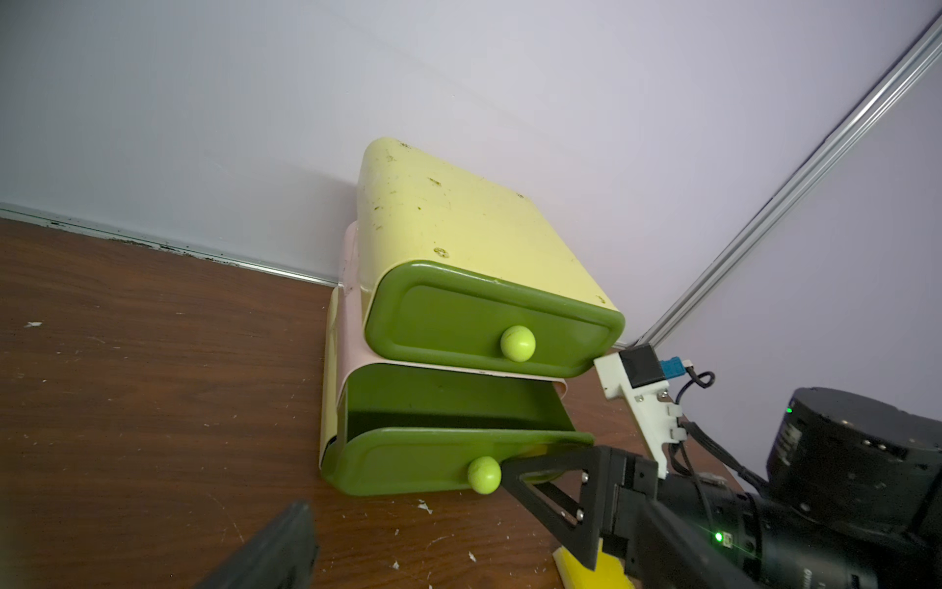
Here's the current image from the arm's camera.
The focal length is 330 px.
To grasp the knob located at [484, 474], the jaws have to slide right.
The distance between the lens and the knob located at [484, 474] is 0.242 m.
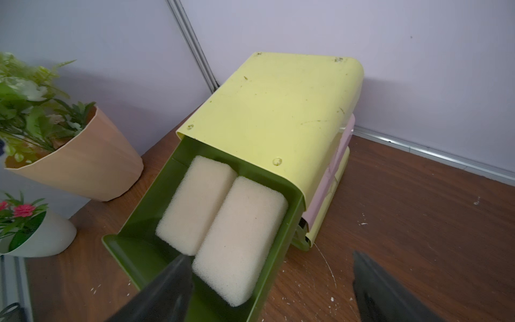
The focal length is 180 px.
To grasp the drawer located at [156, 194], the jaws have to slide left.
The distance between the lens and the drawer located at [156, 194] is 0.251 m.
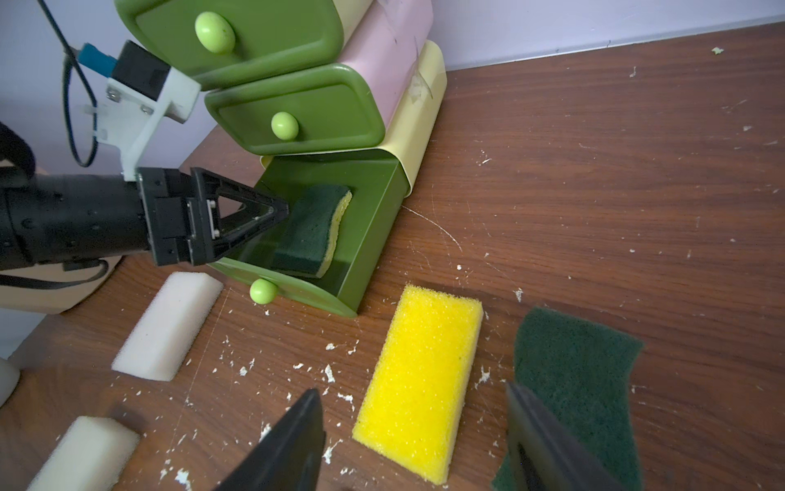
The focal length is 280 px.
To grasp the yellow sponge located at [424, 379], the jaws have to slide right.
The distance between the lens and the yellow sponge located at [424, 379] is 0.209 m.
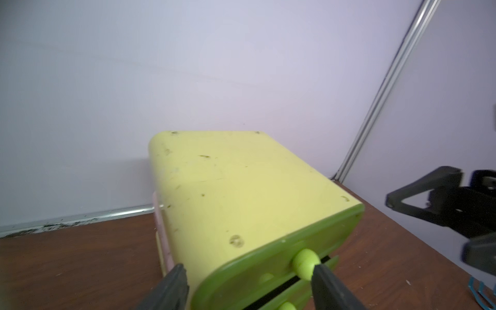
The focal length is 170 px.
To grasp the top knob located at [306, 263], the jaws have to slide right.
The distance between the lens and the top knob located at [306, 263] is 0.144 m.
